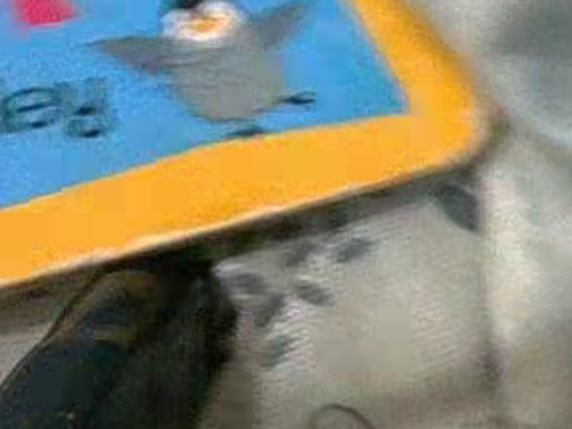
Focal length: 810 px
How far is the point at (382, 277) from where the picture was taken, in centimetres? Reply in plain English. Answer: Looks like 9.5 centimetres.
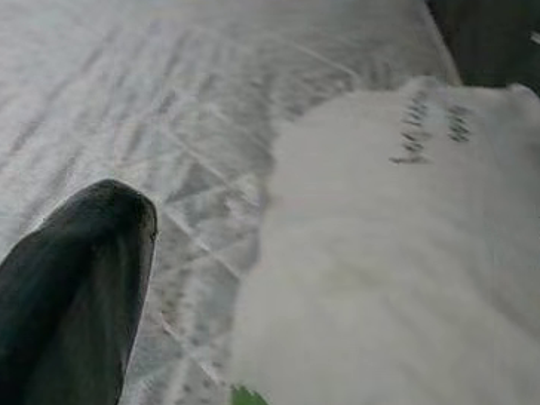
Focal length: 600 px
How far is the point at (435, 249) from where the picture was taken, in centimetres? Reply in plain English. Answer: Looks like 42.8 centimetres.
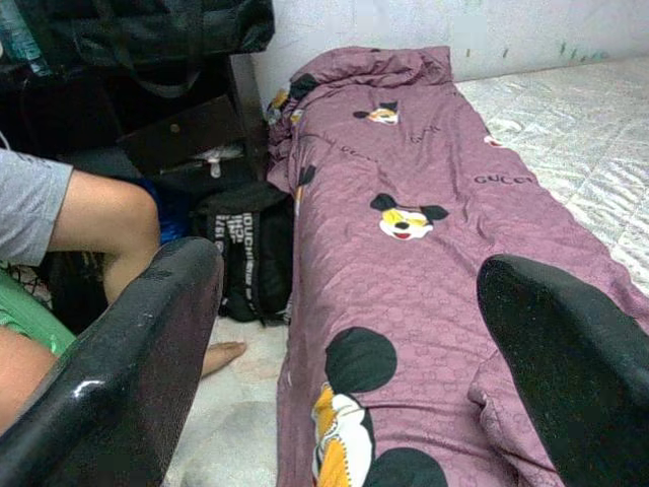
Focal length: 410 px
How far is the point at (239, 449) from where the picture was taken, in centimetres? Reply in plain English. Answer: Looks like 86.2 centimetres.
